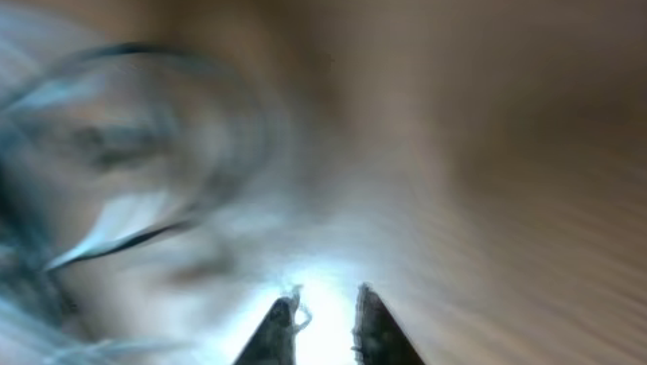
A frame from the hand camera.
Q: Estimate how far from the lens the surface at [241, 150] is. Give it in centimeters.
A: 18.6 cm
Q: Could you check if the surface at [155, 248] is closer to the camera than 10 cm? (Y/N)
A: N
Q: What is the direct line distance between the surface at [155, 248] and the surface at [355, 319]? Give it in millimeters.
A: 97 mm
